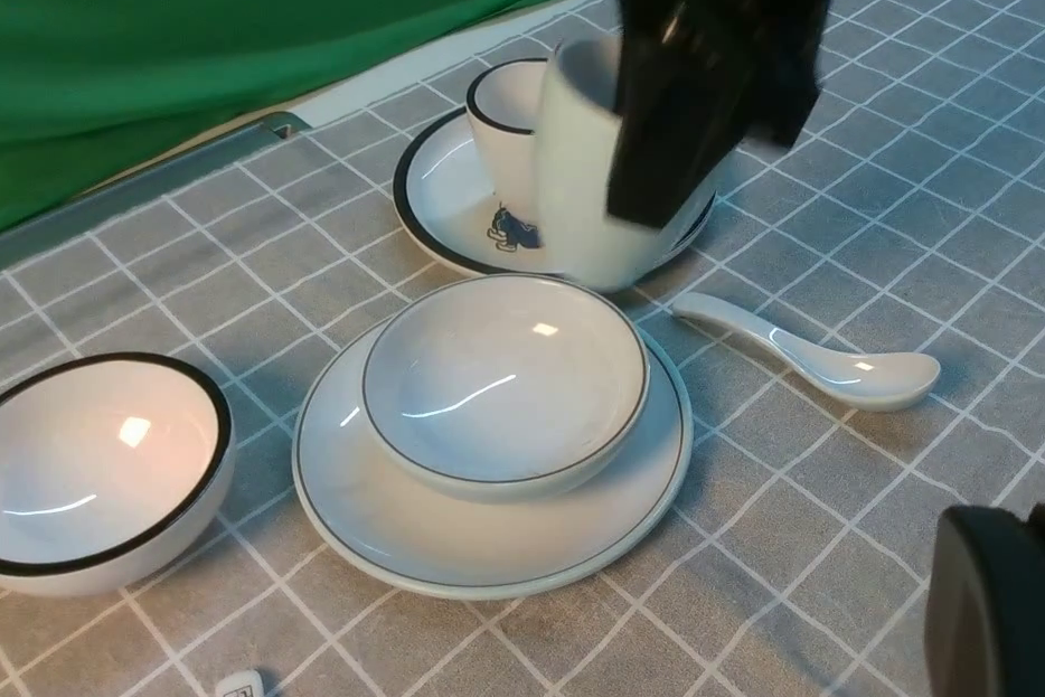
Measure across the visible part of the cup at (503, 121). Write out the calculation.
True size: about 7.8 cm
Opposite edges: (499, 200), (507, 61)
Size in the image = sqrt((507 - 499)^2 + (200 - 61)^2) = 139 px
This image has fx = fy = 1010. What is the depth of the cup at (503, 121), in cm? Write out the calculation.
Depth = focal length * true size / size in the image = 1010 * 7.8 / 139 = 56.7 cm
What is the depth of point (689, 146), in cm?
30.9
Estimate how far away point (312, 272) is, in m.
0.563
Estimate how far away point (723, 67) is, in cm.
28.4
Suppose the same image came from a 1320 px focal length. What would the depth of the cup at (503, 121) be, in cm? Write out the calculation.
Depth = focal length * true size / size in the image = 1320 * 7.8 / 139 = 74.1 cm
